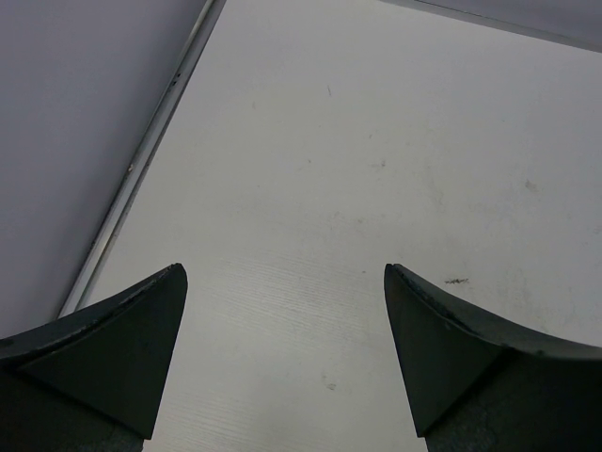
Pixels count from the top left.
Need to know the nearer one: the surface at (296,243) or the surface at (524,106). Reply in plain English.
Closer: the surface at (296,243)
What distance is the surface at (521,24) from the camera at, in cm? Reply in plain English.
Roughly 57.7 centimeters.
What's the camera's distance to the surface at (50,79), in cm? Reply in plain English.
Around 36.1 centimeters.
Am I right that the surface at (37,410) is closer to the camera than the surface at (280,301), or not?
yes
